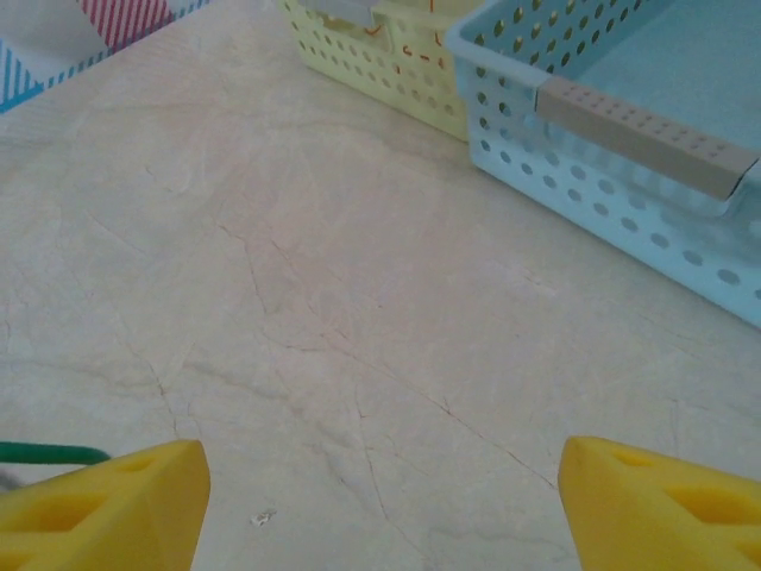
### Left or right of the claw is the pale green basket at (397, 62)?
Right.

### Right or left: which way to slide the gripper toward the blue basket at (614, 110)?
Right.

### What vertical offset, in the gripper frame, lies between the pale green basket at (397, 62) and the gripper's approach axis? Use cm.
Up: 7.0 cm.

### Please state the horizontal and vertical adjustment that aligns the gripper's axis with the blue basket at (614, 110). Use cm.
Right: 8.6 cm / up: 5.6 cm.

